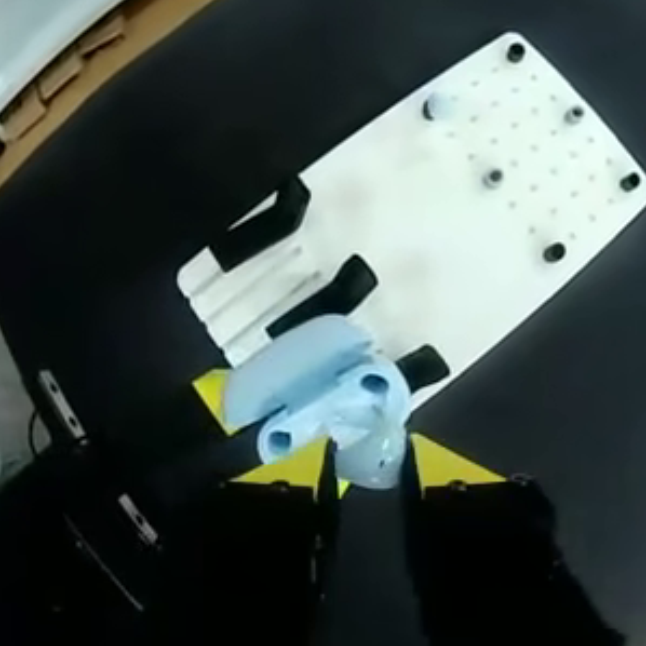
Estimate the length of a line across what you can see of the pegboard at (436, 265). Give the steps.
Physical size ≈ 15.9 cm
Endpoints: (341, 142), (496, 342)
Size in the image = sqrt((496 - 341)^2 + (342 - 142)^2) = 253 px
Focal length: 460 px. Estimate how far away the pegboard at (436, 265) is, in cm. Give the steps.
Depth = focal length * physical size / size in the image = 460 * 15.9 / 253 = 28.9 cm
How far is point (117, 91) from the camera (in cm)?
30.1
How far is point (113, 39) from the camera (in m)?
1.114
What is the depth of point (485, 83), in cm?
29.1
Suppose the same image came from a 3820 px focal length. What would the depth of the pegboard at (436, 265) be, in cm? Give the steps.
Depth = focal length * physical size / size in the image = 3820 * 15.9 / 253 = 240.1 cm
